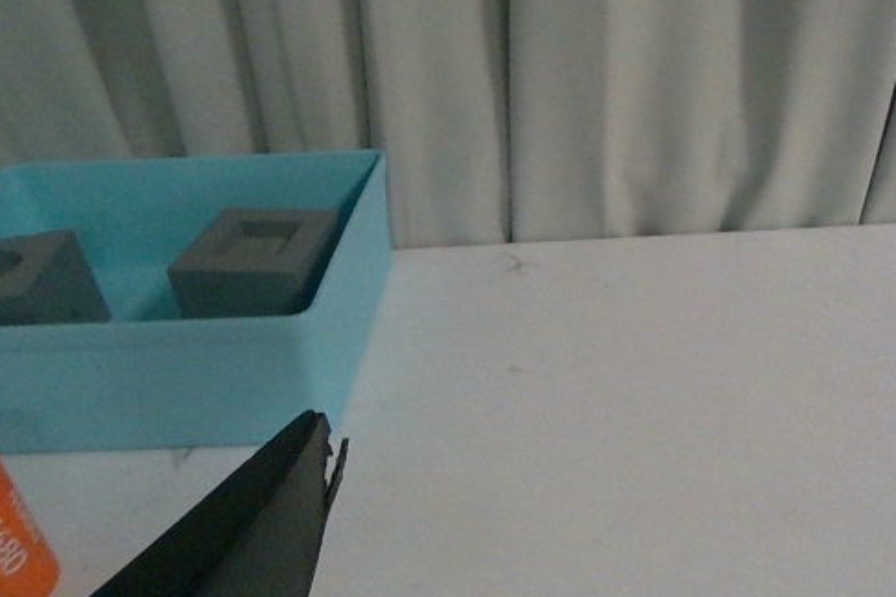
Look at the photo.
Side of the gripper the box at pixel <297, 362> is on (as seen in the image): left
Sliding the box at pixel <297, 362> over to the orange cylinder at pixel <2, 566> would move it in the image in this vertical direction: down.
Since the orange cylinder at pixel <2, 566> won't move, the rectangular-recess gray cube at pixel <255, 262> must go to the left in the image to meet it.
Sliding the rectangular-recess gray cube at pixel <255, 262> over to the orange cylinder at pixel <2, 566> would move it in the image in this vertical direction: down.
